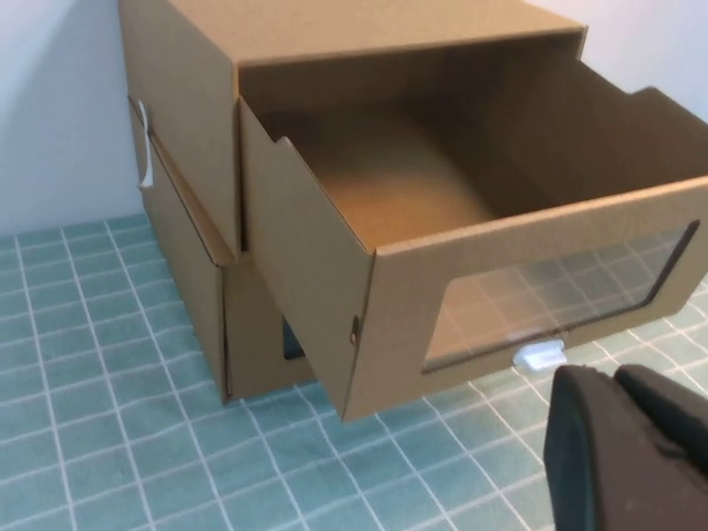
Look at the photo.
Operator: Where in the image do you see any box, and how far from the camera (in cm)? If it isn't there, say 'absent'.
Robot: (x=254, y=332), 51 centimetres
